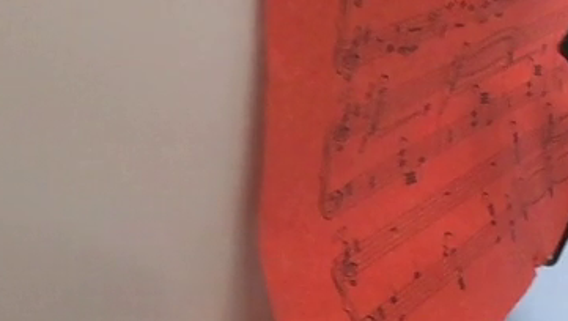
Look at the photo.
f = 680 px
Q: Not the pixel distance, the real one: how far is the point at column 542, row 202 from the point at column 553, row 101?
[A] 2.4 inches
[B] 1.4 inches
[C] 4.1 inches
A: [B] 1.4 inches
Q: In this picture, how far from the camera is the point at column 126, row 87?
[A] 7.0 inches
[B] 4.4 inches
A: [B] 4.4 inches
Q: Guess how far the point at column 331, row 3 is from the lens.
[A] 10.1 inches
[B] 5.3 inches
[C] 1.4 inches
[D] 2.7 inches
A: [B] 5.3 inches
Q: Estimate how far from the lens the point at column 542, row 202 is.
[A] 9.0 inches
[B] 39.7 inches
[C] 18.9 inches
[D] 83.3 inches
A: [A] 9.0 inches
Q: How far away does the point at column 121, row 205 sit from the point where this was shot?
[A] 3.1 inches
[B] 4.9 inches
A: [B] 4.9 inches
